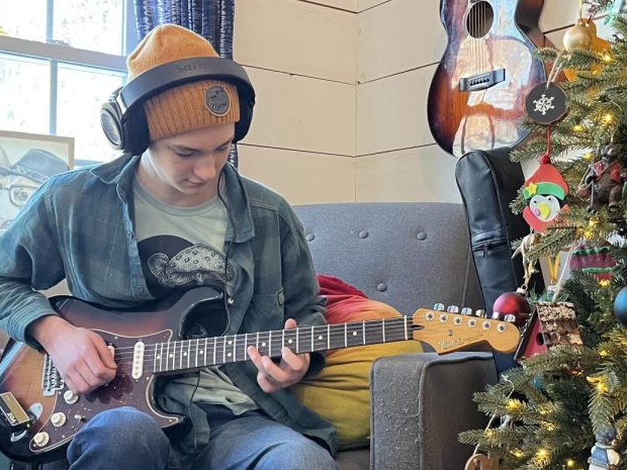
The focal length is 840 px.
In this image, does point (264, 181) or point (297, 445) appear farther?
point (264, 181)

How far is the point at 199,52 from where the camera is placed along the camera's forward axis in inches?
64.8

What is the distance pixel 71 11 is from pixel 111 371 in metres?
1.51

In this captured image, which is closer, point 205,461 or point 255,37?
point 205,461

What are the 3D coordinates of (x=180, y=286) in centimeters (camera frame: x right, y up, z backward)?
(-25, -10, -159)

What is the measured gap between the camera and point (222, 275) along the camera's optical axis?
1621 mm

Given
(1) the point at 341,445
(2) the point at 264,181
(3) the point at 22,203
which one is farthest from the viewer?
(2) the point at 264,181

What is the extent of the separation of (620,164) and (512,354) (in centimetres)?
40

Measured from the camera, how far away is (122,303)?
5.27ft

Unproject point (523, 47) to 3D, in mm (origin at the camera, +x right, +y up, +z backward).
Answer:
(555, 497, -2201)

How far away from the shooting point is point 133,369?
1521 millimetres

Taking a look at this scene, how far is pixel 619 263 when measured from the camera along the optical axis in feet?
4.34

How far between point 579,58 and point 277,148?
1565 mm

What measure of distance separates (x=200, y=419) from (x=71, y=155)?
1.17m

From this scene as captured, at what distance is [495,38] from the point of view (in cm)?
228

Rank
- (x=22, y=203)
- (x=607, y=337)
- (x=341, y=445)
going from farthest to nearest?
(x=22, y=203)
(x=341, y=445)
(x=607, y=337)

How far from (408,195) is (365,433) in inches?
49.6

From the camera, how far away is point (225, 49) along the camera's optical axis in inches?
104

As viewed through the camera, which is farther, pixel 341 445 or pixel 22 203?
pixel 22 203

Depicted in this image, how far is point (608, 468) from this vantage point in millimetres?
1120

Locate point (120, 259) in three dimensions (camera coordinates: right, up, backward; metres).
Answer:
(-0.36, -0.05, -1.61)

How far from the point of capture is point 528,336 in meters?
1.34

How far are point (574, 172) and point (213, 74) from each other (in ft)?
2.26
